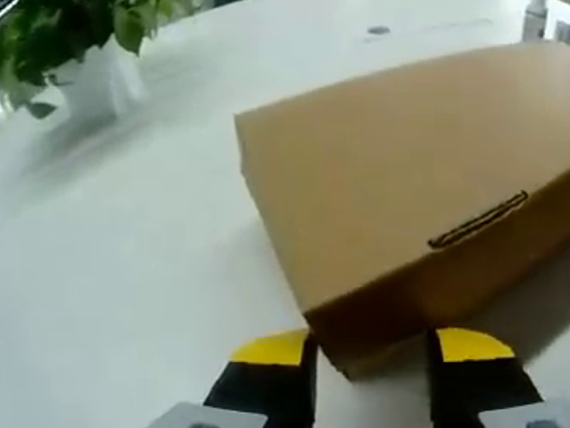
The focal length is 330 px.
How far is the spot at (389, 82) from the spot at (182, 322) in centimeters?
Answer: 21.3 cm
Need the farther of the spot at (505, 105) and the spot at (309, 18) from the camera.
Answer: the spot at (309, 18)
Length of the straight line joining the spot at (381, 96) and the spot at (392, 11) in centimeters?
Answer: 54.2 cm
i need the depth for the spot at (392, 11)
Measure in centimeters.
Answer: 55.6 cm
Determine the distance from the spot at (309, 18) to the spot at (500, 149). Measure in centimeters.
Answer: 62.4 cm
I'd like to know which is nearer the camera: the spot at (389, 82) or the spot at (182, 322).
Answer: the spot at (389, 82)
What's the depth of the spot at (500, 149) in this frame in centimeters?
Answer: 10.9 cm
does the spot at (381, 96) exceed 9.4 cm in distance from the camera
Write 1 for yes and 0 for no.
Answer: 1
